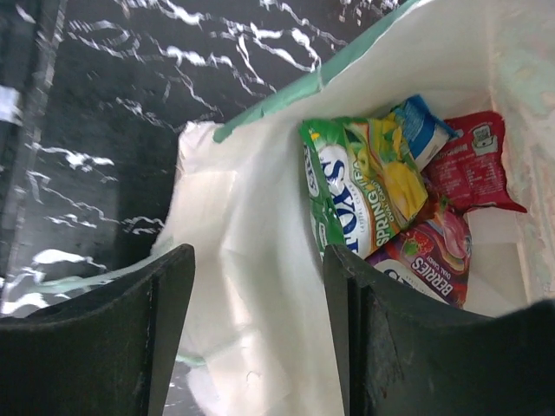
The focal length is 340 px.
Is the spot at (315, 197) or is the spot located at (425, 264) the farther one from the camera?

The spot located at (425, 264).

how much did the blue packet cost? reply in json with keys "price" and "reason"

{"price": null, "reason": "can't tell the price from a photo"}

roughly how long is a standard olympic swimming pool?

an olympic swimming pool is 50 meters long.

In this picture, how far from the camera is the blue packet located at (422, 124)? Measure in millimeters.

Estimated at 293 millimetres.

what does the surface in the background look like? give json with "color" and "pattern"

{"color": "black", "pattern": "white marble-like veins"}

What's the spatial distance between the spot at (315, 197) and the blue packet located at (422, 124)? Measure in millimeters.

I get 128 millimetres.

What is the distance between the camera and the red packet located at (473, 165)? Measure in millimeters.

Estimated at 308 millimetres.

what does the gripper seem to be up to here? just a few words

picking up or packing small packets

